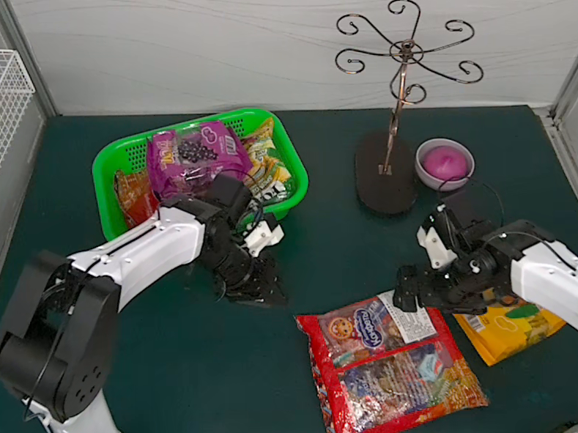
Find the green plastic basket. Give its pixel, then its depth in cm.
(135, 156), 107.9 cm
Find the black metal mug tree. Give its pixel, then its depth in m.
(387, 170), 1.109 m
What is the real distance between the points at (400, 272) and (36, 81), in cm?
86.7
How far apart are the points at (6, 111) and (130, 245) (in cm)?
32.9
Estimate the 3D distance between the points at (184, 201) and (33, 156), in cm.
65.3
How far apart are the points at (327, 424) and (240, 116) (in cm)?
60.0
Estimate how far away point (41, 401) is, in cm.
47.6
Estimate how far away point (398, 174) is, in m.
1.12
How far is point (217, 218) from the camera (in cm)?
68.1
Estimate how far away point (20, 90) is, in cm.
79.3
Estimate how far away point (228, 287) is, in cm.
78.2
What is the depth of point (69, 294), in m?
0.52
